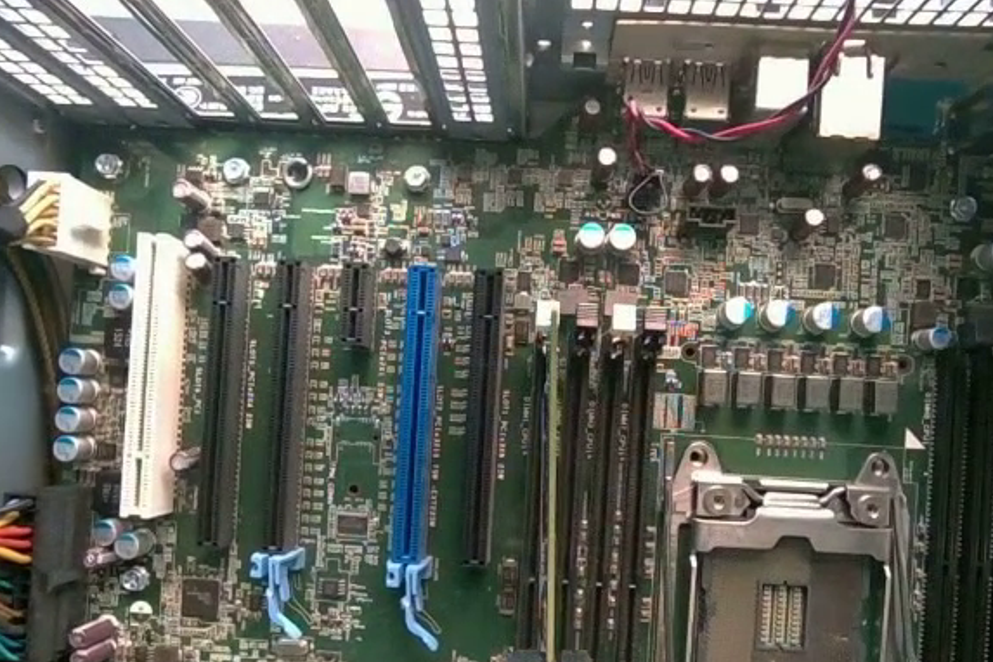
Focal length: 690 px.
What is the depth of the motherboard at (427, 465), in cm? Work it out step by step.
Actual size: about 27.9 cm
Edges: (71, 476), (954, 451)
Size in the image = sqrt((954 - 71)^2 + (476 - 451)^2) = 883 px
Distance = focal length * actual size / size in the image = 690 * 27.9 / 883 = 21.8 cm
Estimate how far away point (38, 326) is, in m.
0.210
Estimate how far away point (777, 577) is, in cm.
20.9
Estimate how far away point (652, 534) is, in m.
0.212
